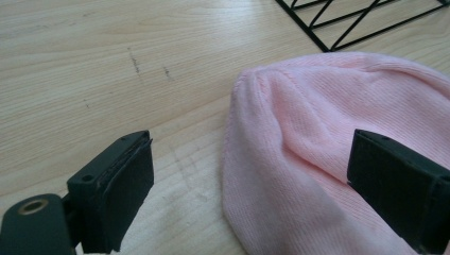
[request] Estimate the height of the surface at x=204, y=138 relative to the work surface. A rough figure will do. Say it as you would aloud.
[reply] zero centimetres
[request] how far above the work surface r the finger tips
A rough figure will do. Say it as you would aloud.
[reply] five centimetres
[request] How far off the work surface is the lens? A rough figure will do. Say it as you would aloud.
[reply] fifteen centimetres
